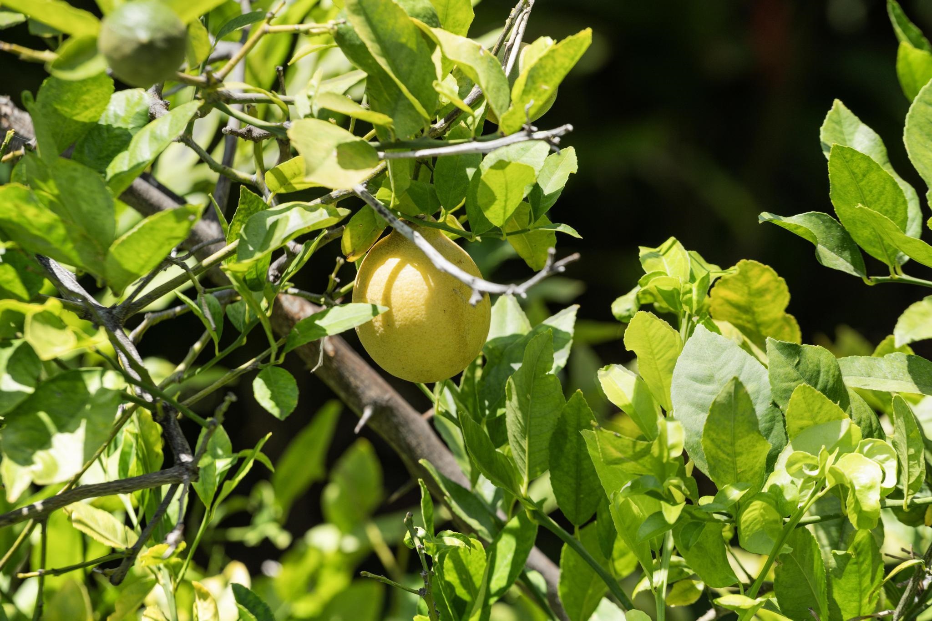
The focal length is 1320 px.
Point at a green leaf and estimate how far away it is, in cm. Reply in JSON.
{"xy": [533, 407], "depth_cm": 66.2}
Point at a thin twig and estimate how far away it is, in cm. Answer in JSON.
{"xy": [456, 269], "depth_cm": 53.1}
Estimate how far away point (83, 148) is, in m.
0.591
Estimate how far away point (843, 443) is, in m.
0.602
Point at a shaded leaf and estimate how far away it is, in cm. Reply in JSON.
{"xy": [574, 463], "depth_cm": 68.2}
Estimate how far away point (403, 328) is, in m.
0.657
